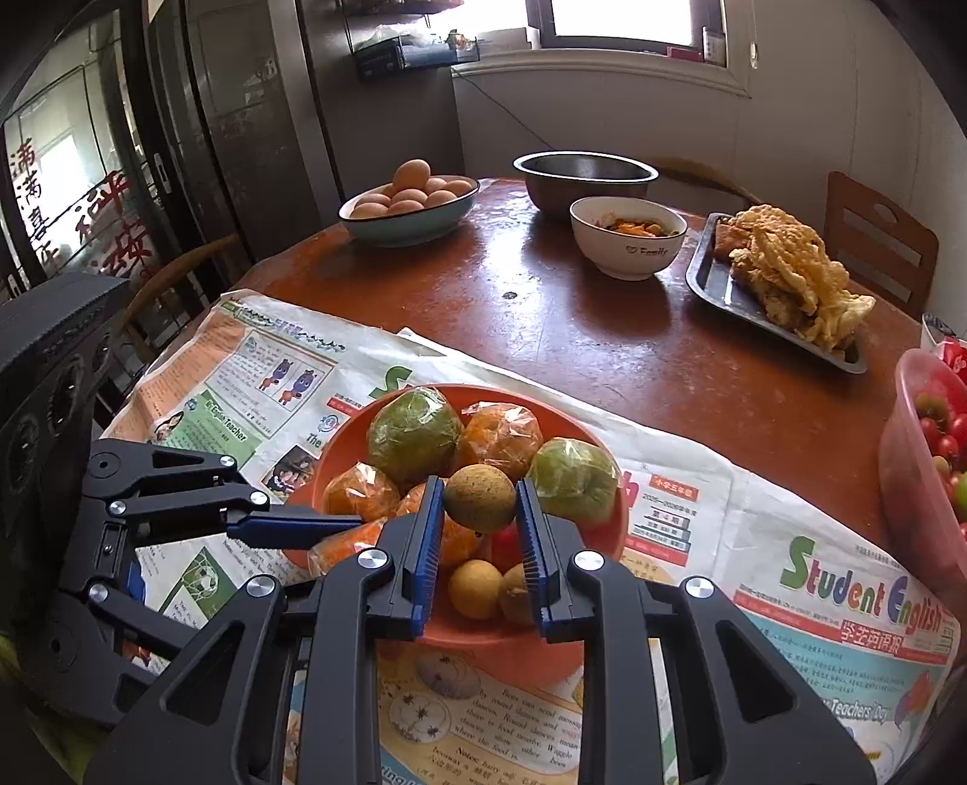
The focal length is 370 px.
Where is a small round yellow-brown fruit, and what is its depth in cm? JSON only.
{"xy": [478, 494], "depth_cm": 11.1}
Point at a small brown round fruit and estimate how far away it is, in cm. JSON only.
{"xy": [515, 603], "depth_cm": 12.3}
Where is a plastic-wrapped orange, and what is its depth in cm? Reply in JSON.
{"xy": [501, 437], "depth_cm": 17.2}
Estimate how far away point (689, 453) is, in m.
0.188
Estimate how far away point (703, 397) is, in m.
0.220
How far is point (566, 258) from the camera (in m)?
0.359
